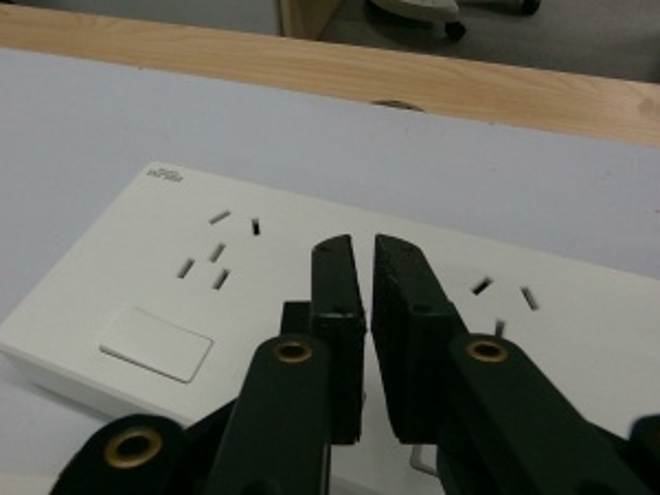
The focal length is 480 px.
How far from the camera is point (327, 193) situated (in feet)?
0.671

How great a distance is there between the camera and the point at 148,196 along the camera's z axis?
17.1 cm

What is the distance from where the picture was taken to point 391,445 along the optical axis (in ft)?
0.369

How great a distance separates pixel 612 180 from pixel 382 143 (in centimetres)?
10.1

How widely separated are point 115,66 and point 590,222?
26.7 cm

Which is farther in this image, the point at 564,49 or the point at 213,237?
the point at 564,49

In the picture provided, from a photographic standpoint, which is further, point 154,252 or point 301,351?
point 154,252

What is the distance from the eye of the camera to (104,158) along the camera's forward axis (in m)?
0.224

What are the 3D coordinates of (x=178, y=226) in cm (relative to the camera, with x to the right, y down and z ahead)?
(-5.1, -0.7, 16.0)

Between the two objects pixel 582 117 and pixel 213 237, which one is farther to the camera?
pixel 582 117

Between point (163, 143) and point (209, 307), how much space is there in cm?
12.2

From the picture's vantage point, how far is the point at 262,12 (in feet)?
4.266

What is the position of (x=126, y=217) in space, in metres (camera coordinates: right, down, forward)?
(-0.071, -0.010, 0.164)

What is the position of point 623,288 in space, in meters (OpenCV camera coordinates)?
(0.086, 0.012, 0.141)

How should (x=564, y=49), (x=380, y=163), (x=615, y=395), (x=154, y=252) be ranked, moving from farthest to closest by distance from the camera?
1. (x=564, y=49)
2. (x=380, y=163)
3. (x=154, y=252)
4. (x=615, y=395)

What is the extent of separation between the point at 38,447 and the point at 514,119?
26.8 cm

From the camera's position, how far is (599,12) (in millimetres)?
1694

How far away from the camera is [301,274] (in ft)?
0.480

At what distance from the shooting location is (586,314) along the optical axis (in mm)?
135

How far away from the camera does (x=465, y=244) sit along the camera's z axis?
0.153 m

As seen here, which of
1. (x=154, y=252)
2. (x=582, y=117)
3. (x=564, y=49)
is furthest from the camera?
(x=564, y=49)

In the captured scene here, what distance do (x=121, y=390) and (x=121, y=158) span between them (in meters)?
0.135

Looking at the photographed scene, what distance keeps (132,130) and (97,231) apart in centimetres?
9.6
